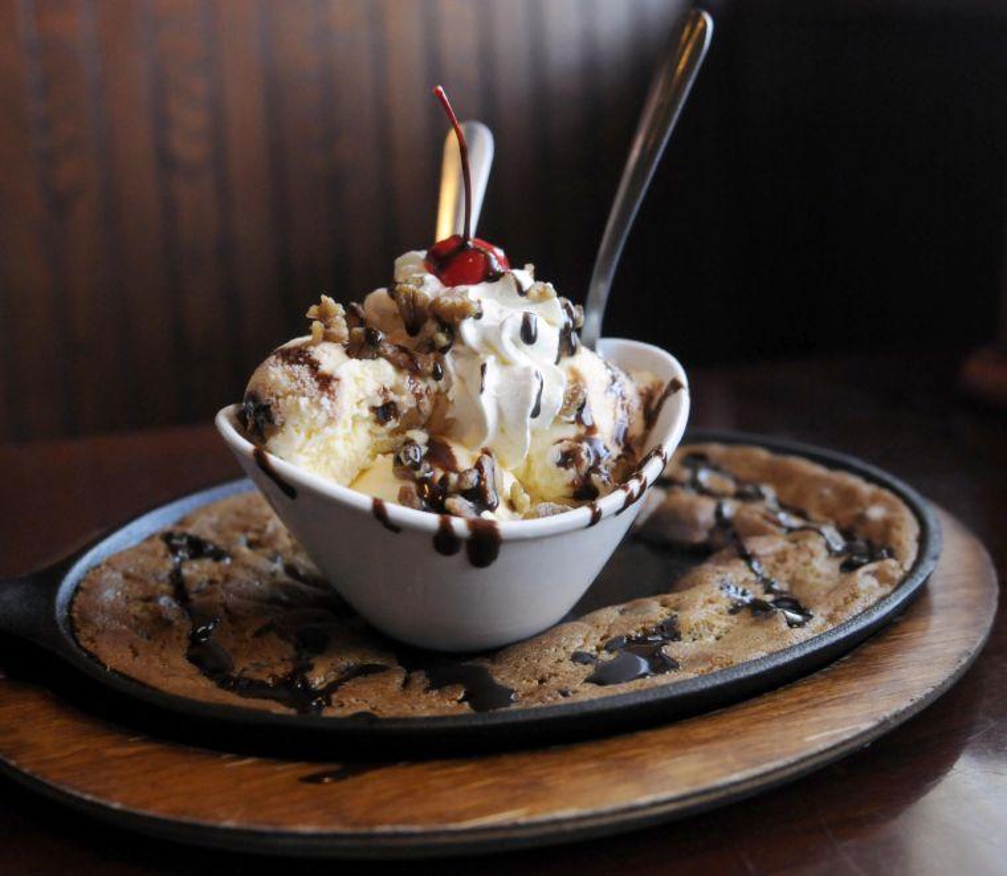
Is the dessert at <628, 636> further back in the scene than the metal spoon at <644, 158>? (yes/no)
No
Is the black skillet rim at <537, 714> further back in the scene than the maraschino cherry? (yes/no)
No
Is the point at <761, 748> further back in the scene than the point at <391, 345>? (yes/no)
No
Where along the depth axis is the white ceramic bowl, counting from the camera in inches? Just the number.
18.5
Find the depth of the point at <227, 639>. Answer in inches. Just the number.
19.6
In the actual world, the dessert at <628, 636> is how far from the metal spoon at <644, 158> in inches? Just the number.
7.0
